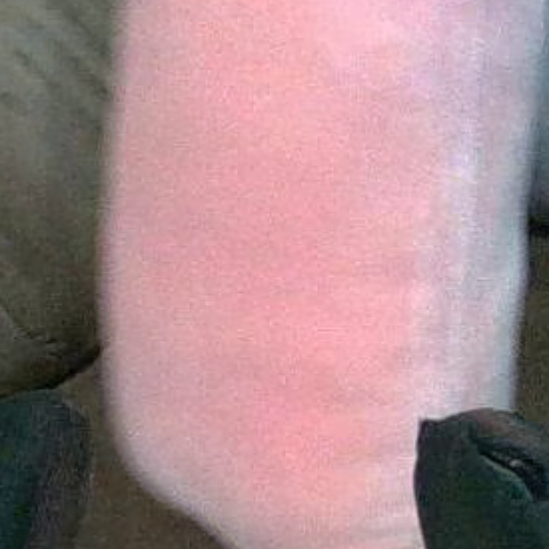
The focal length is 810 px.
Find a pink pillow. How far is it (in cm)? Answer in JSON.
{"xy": [330, 52], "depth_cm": 28.9}
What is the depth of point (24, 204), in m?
0.59
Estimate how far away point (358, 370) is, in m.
0.32
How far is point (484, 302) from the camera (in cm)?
33.3
